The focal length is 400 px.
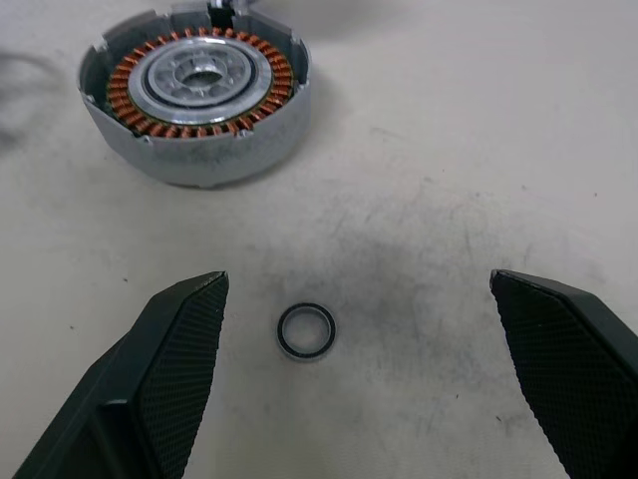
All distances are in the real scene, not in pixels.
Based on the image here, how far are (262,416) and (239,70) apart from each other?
0.134m

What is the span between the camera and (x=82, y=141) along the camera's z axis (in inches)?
6.67

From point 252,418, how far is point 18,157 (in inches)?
5.75

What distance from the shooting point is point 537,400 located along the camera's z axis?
81 mm

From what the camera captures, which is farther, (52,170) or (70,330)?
(52,170)

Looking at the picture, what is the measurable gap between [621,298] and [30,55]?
28.4 cm

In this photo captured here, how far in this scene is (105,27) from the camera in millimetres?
208

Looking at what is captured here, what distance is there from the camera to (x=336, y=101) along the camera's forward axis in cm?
18.6

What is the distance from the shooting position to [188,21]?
18.5 centimetres

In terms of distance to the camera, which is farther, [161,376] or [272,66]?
[272,66]

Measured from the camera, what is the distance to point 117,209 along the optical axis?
0.501ft

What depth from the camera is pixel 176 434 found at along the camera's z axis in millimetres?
68

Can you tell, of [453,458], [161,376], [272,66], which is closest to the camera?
[161,376]

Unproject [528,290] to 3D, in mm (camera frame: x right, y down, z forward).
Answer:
(47, 11, 85)

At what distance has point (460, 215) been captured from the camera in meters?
0.157

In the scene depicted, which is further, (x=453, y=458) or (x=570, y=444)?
(x=453, y=458)

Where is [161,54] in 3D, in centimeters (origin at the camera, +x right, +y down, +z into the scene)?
(-6.6, -7.9, 16.8)

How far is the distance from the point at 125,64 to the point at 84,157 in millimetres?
44

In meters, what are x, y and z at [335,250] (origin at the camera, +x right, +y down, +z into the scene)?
(0.008, 0.005, 0.145)

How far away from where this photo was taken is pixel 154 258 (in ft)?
0.466

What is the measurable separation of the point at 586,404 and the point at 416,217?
0.097 m

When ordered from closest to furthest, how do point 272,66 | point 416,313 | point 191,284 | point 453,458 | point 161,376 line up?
point 161,376
point 191,284
point 453,458
point 416,313
point 272,66

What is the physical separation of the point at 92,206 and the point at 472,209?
0.151m
